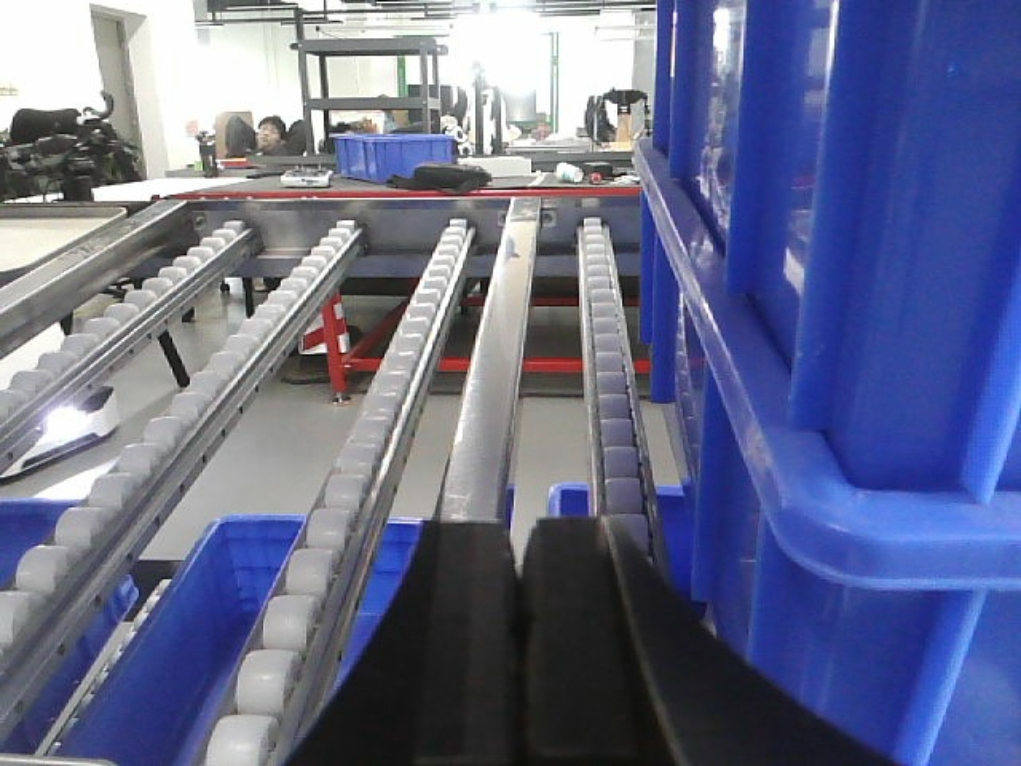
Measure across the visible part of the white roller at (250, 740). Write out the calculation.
Actual size: about 2.6 cm
Edge pixels: (209, 740), (273, 740)
Size in pixels = 273 - 209 = 64 px
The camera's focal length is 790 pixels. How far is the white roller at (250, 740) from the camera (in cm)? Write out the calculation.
Distance from the camera = focal length * actual size / size in pixels = 790 * 2.6 / 64 = 32.1 cm
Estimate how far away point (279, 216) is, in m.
1.055
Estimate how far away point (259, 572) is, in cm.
131.7
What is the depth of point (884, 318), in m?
0.189
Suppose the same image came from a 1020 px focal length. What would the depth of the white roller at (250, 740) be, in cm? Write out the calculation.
Distance from the camera = focal length * actual size / size in pixels = 1020 * 2.6 / 64 = 41.4 cm
